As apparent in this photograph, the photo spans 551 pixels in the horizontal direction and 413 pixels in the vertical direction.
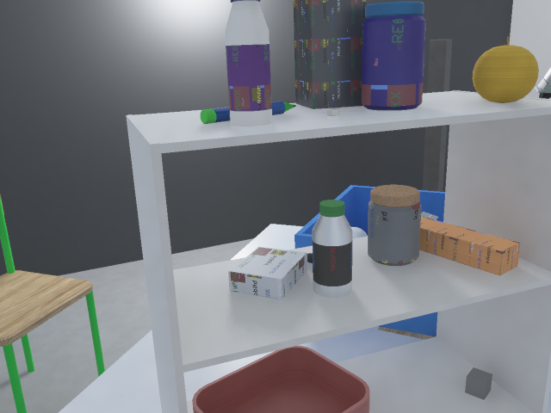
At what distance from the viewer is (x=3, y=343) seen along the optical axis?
62.68 inches

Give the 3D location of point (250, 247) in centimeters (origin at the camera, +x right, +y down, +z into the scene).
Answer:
(-7.0, 11.3, 142.8)

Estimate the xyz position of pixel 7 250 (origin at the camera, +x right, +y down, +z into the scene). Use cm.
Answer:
(-106.0, 17.5, 203.6)

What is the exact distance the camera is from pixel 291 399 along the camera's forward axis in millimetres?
786

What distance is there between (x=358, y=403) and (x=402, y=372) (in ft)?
0.625

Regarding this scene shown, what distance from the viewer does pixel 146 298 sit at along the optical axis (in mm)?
2816

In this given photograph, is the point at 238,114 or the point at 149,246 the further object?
the point at 149,246

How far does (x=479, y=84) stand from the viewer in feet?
2.051

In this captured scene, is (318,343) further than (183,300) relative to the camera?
Yes

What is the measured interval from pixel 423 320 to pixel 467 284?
328 mm

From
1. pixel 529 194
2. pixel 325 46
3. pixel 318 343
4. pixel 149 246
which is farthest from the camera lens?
pixel 318 343

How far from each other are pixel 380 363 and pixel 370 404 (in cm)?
11.0

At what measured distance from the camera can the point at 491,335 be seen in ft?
2.645

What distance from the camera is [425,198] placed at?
1.285 meters

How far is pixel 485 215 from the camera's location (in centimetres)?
78.1

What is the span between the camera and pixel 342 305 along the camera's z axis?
61.4 cm

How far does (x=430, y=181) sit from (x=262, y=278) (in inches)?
94.59

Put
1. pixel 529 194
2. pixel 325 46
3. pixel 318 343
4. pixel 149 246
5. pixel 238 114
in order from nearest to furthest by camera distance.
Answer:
pixel 238 114 → pixel 149 246 → pixel 325 46 → pixel 529 194 → pixel 318 343

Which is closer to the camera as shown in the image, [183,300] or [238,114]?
[238,114]

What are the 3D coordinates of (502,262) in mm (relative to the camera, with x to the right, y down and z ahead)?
(295, 73, 669)

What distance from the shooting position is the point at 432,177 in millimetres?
2849

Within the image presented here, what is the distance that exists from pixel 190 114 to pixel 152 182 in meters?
0.207

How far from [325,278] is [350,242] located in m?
0.054
